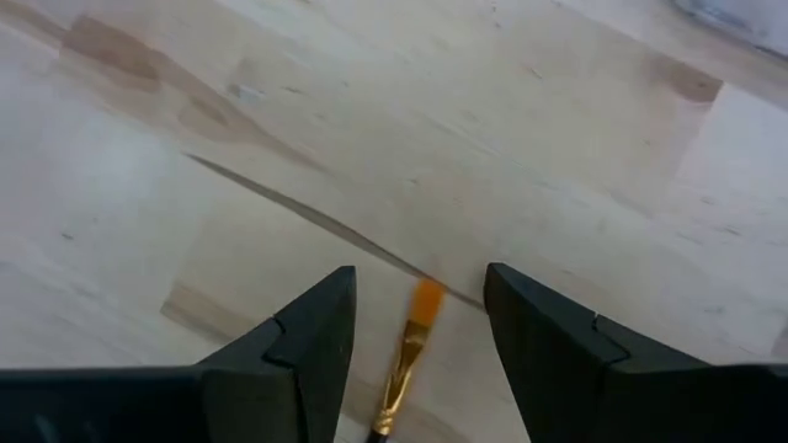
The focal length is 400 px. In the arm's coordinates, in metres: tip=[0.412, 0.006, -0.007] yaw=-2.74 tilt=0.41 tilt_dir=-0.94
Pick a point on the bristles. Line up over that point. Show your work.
Bristles: pixel (426, 303)
Going straight down, the gripper lands at: (431, 286)
Error right in the picture ≈ -0.001 m
Error up in the picture ≈ -0.005 m
Picture right, in the arm's axes = (cos(yaw), sin(yaw)) = (cos(-2.74), sin(-2.74)) = (-0.920, -0.391)
Picture up, in the arm's axes = (-sin(yaw), cos(yaw)) = (0.391, -0.920)
Move = error right · picture right + error up · picture up = -0.001 · (-0.920, -0.391) + (-0.005) · (0.391, -0.920) = (-0.001, 0.005) m
New position = tip + move = (0.412, 0.006) + (-0.001, 0.005) = (0.411, 0.011) m
Length of the move = √((-0.001)² + 0.005²) = 0.005 m
Lined up before the move (within 0.02 m)? 0.005 < 0.02, so yes
